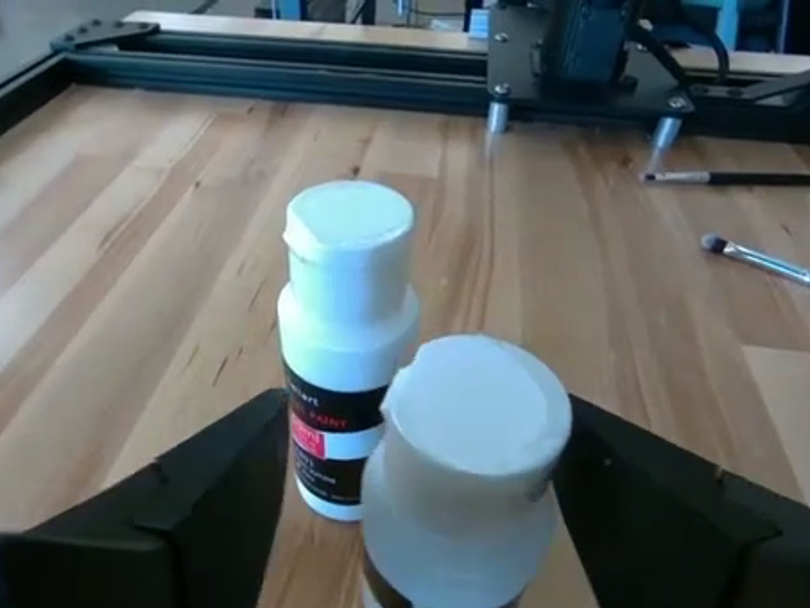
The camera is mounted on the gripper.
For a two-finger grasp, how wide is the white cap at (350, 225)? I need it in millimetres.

25 mm

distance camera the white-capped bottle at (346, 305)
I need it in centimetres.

12.2 cm

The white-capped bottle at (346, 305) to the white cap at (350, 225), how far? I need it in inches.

0.7 in

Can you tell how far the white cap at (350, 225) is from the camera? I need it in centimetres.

11.9 cm

